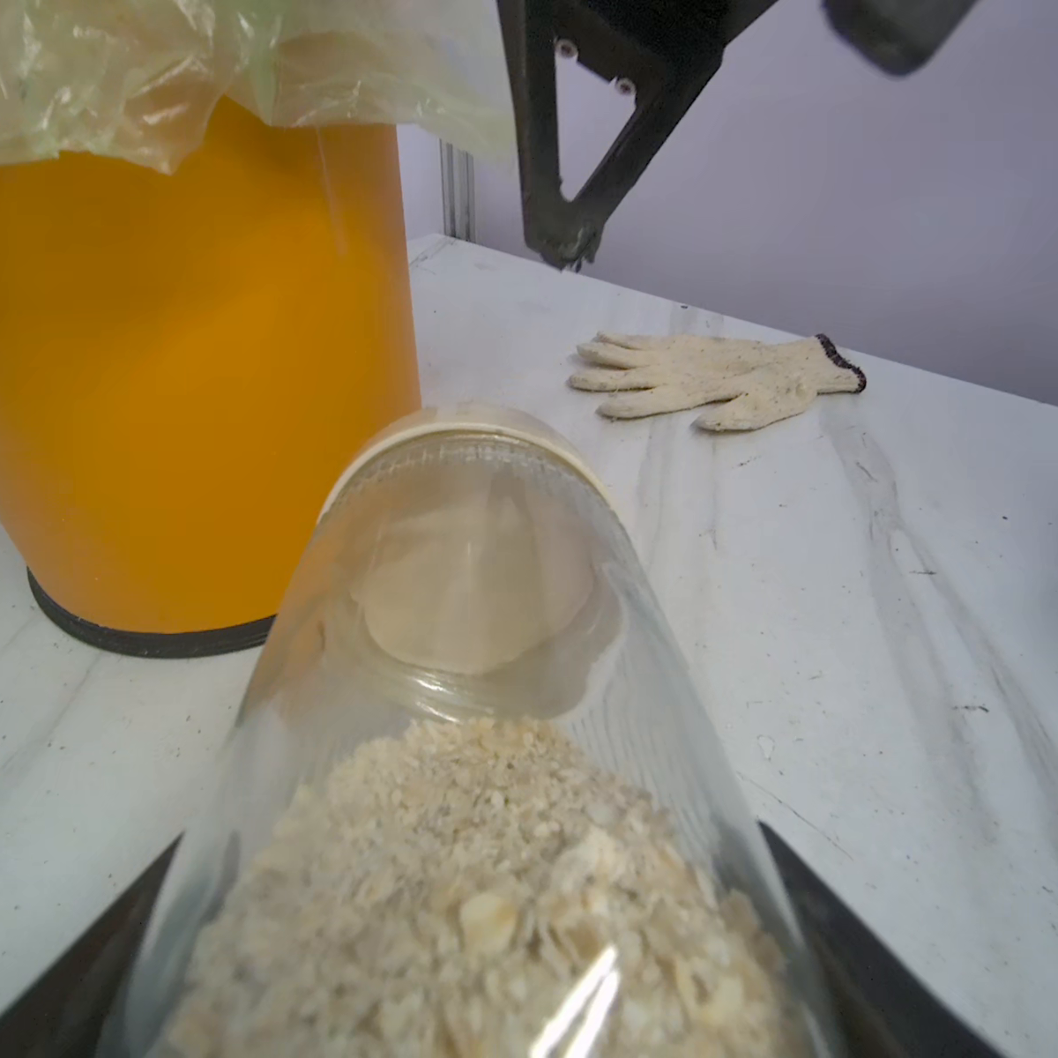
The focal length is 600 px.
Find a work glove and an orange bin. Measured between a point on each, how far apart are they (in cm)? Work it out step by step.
Work glove: pixel (714, 376), depth ≈ 46.6 cm
Orange bin: pixel (163, 385), depth ≈ 20.7 cm
Gap in the image plane ≈ 29.9 cm
Depth gap = 46.6 − 20.7 = 25.9 cm
Total distance = √(gap in the image plane² + depth gap²) = √(29.9² + 25.9²) = 39.6 cm
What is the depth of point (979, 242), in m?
0.475
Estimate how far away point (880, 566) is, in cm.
32.2
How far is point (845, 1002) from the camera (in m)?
0.068
